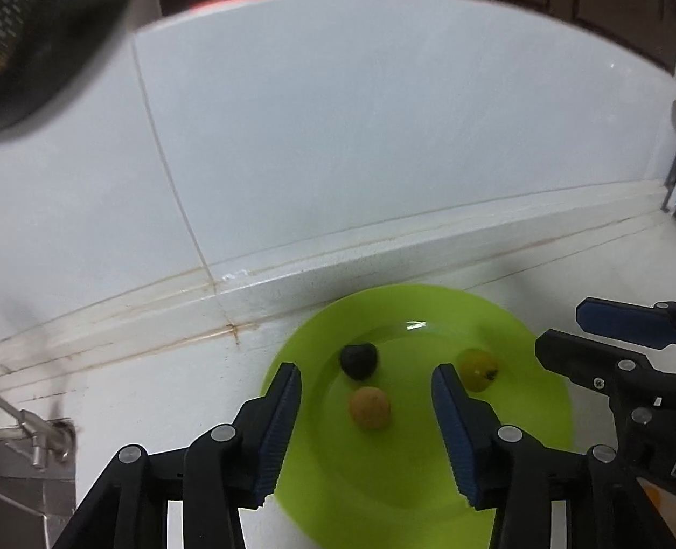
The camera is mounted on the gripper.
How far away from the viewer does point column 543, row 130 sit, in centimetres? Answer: 24.2
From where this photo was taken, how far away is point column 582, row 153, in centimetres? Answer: 27.1
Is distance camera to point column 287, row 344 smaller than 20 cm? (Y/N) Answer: N.
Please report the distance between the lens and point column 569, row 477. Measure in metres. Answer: 0.054
